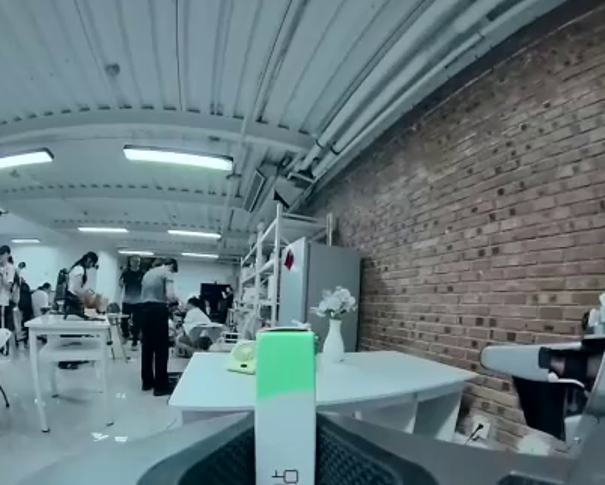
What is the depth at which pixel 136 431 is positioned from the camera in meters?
1.01

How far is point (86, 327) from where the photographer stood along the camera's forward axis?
3.531 feet

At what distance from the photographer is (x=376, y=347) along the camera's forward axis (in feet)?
5.22

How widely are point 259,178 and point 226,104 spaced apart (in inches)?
40.07

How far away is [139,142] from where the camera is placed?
2.43 metres

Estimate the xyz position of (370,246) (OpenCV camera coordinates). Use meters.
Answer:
(0.575, 0.021, 1.909)

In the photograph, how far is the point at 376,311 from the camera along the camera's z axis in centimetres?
168.9

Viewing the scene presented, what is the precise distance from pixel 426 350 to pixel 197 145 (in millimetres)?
3124

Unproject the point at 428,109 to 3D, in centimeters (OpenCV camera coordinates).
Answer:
(89.0, -98.3, 150.1)

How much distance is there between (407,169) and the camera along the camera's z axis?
164.7cm

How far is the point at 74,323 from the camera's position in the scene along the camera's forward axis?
1112mm

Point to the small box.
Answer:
(283,442)

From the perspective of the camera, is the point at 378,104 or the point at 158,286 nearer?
the point at 378,104

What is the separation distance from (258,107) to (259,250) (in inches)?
65.36

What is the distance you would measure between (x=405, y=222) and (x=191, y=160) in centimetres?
218.5

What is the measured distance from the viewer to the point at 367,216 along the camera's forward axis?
201.5cm

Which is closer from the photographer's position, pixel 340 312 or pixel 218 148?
pixel 340 312

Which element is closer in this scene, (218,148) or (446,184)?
(446,184)
